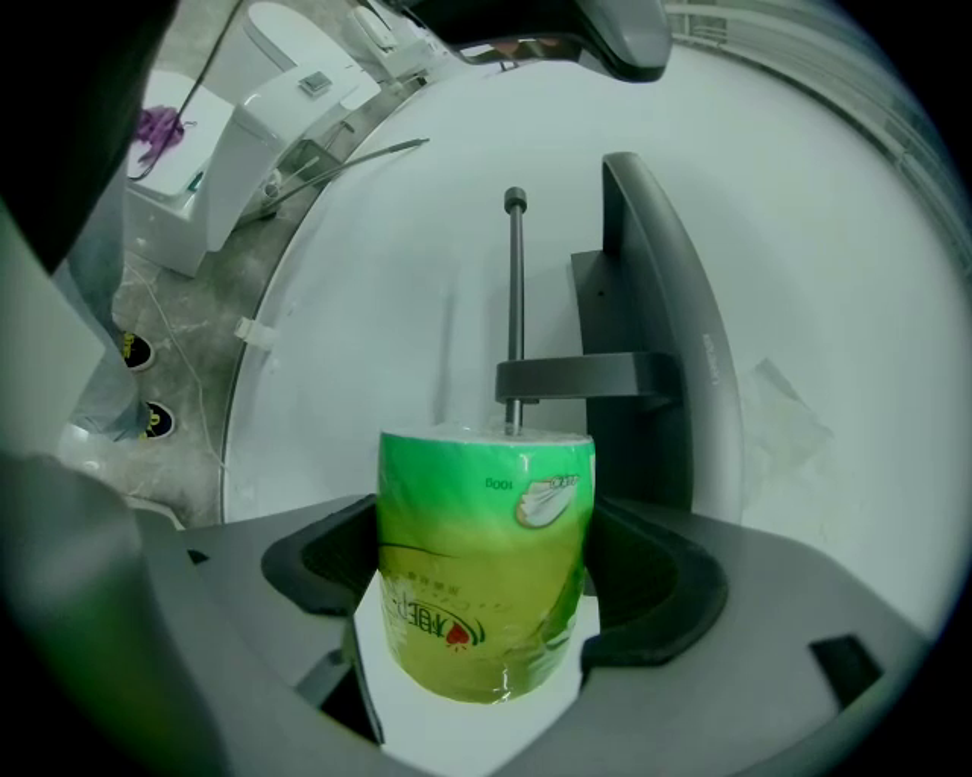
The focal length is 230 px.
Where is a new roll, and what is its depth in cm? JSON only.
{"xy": [483, 562], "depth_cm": 4.8}
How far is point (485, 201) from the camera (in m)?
0.260
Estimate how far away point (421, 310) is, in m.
0.246
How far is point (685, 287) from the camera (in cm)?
6.5
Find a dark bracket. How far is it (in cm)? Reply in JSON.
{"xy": [585, 377], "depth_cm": 8.4}
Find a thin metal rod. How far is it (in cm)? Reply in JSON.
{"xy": [514, 305], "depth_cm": 11.4}
